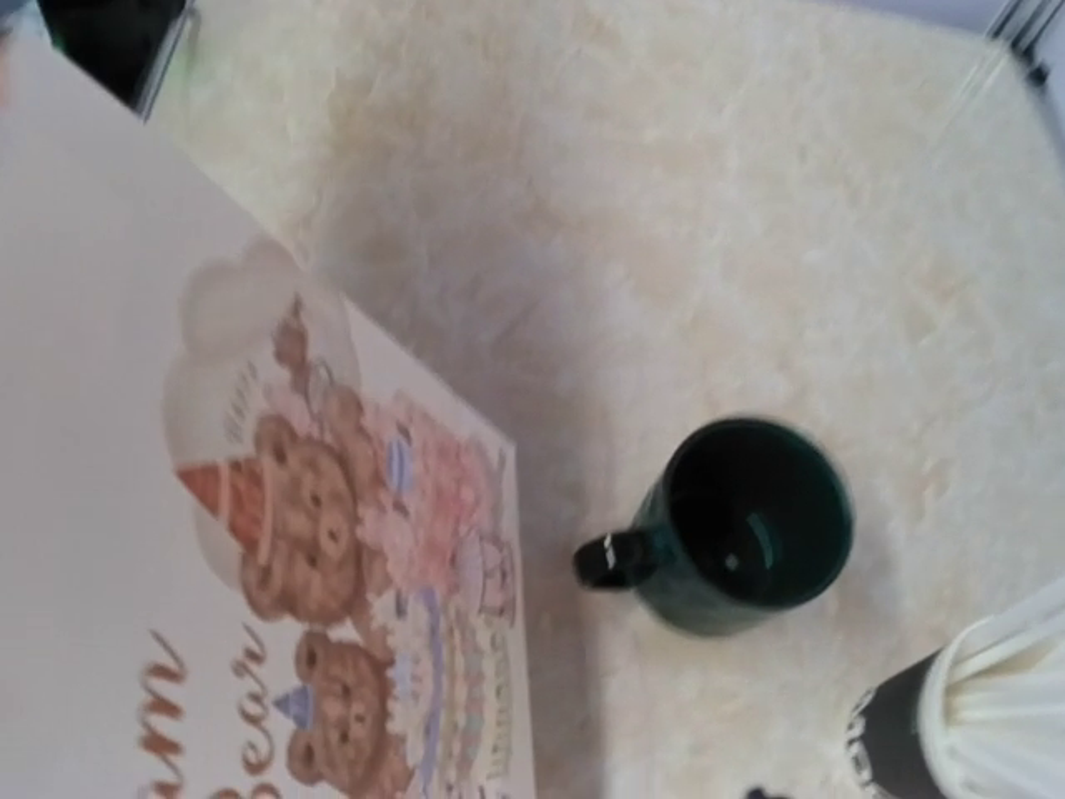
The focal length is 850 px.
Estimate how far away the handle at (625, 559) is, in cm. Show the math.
Physical size ≈ 3.5 cm
Opposite edges: (574, 571), (653, 553)
Apparent size = √((653 − 574)² + (571 − 553)²) = 81 px
Depth = focal length × physical size / apparent size = 850 × 3.5 / 81 = 36.7 cm
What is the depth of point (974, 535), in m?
0.459
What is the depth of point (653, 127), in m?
0.570
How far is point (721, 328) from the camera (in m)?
0.499
